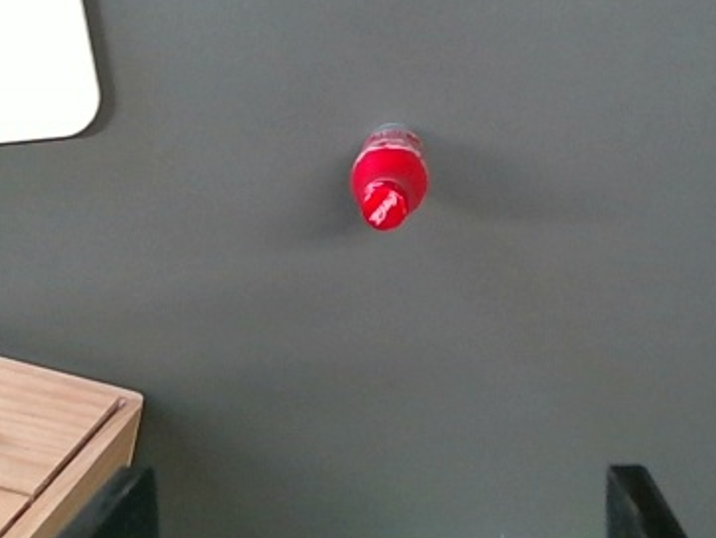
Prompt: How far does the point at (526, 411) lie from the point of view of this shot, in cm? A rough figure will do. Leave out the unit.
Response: 64

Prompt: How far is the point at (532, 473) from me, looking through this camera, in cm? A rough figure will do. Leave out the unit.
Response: 65

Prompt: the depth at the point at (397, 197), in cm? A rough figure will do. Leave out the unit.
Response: 46

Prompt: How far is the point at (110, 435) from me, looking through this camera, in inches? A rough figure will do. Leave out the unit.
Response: 23

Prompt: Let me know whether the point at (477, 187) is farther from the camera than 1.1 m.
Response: No.

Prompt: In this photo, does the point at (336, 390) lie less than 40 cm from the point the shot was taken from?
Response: No.

